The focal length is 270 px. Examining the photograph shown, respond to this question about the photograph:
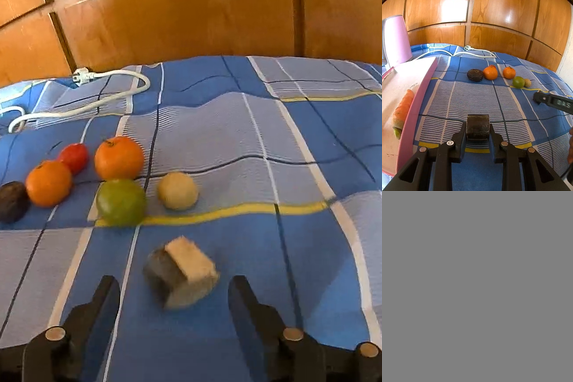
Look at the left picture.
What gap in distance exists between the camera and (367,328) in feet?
0.327

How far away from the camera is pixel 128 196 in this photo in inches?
6.51

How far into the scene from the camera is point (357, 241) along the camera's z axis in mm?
135

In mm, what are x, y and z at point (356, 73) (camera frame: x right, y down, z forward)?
(243, -175, 316)

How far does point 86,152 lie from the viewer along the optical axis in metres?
0.231

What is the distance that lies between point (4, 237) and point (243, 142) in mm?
215

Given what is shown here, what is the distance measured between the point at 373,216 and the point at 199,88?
0.234 m

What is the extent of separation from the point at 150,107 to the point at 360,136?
21.9cm

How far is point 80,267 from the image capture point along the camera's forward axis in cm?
15.7

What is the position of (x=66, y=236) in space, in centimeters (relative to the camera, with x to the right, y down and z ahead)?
(-8.9, 3.2, 17.8)

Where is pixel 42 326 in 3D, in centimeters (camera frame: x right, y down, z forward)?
(-8.5, 7.8, 12.5)

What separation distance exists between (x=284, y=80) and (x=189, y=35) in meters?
0.176

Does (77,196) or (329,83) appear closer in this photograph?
(77,196)

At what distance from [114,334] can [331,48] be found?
50.6 cm

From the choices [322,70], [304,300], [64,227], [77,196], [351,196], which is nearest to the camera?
[304,300]

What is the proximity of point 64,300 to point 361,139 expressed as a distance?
0.871 feet

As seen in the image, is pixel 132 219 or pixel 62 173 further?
pixel 62 173

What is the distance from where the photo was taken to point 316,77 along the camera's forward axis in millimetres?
313

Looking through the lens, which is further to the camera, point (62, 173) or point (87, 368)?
point (62, 173)

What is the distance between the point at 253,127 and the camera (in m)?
0.237

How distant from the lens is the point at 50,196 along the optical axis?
0.194 meters

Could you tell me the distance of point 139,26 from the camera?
1.213 feet

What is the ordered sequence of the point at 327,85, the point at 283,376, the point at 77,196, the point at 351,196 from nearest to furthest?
1. the point at 283,376
2. the point at 351,196
3. the point at 77,196
4. the point at 327,85
